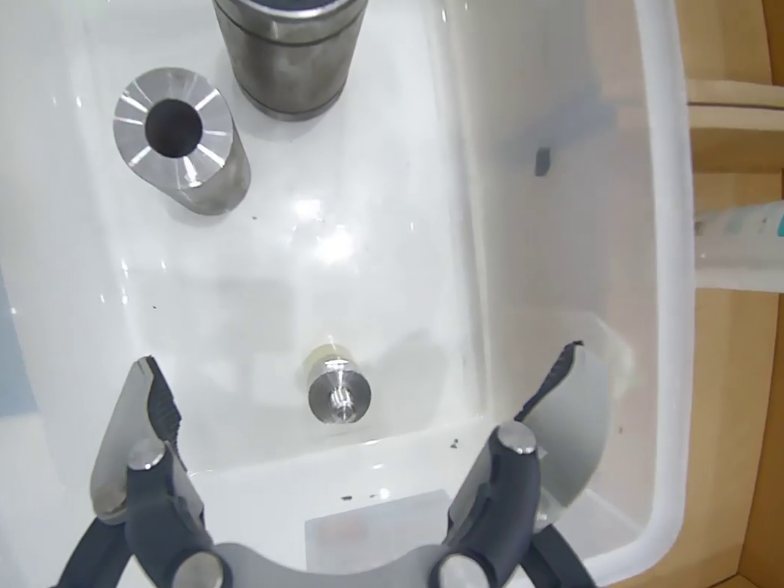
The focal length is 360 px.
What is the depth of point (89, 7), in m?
0.141
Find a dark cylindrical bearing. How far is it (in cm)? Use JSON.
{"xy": [288, 35], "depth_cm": 9.9}
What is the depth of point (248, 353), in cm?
17.7
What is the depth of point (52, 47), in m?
0.141
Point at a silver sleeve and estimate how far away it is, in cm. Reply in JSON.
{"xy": [181, 142], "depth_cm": 11.7}
